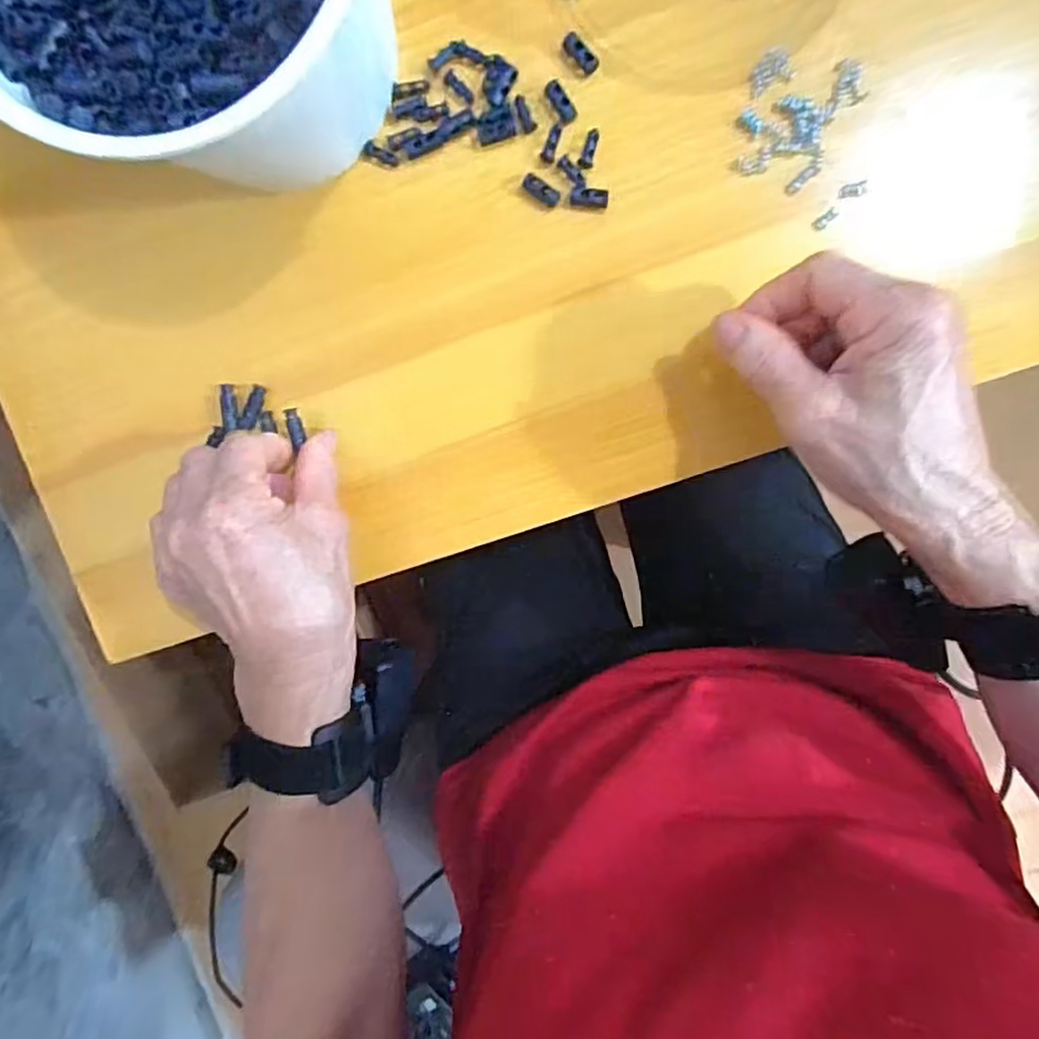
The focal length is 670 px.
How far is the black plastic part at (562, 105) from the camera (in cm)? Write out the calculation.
Edges: (548, 82), (571, 122)
Actual span ≈ 2.2 cm
Apparent span = √((571 − 548)² + (122 − 82)²) = 46 px
Distance = focal length × actual span ÷ apparent span = 670 × 2.2 ÷ 46 = 32.0 cm
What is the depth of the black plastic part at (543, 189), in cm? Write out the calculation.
Edges: (523, 178), (558, 205)
Actual span ≈ 2.1 cm
Apparent span = √((558 − 523)² + (205 − 178)²) = 44 px
Distance = focal length × actual span ÷ apparent span = 670 × 2.1 ÷ 44 = 32.0 cm
